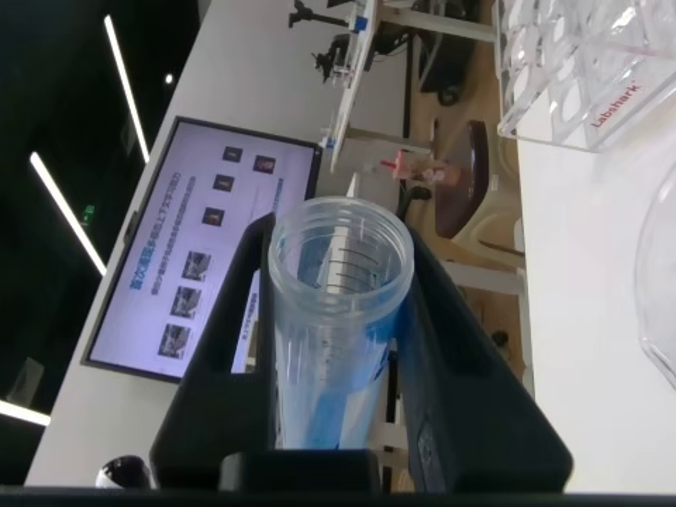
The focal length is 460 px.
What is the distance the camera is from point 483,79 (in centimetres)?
259.2

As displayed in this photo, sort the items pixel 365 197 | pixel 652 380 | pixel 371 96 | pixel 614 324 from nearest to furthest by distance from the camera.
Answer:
pixel 652 380
pixel 614 324
pixel 365 197
pixel 371 96

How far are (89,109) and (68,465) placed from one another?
380.2 cm

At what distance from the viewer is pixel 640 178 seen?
291 millimetres

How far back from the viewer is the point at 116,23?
15.973 feet

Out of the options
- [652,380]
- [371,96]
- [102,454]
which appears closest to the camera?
[652,380]

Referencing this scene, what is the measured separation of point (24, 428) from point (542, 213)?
597.5 centimetres

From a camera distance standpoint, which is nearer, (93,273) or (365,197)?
(365,197)

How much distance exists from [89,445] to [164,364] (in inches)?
28.08

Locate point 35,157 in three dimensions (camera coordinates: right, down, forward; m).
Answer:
(-2.966, -0.951, 4.151)

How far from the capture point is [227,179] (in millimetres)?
3225

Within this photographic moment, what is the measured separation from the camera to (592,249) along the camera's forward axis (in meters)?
0.321

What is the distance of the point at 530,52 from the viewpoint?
12.55 inches

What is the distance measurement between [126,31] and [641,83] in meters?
6.001

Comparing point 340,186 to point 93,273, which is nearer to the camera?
point 340,186

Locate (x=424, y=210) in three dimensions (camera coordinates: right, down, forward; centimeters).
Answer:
(58.8, -29.8, 323.0)

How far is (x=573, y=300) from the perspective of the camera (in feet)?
1.081

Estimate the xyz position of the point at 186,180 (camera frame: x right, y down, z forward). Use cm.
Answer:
(-108.6, -52.0, 316.1)

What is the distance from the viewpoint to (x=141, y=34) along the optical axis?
5.327 meters

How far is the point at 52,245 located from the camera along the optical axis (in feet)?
15.172

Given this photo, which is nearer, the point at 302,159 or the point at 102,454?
the point at 102,454

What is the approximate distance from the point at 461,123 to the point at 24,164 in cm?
393.4

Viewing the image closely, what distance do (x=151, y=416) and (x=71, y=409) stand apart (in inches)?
20.23
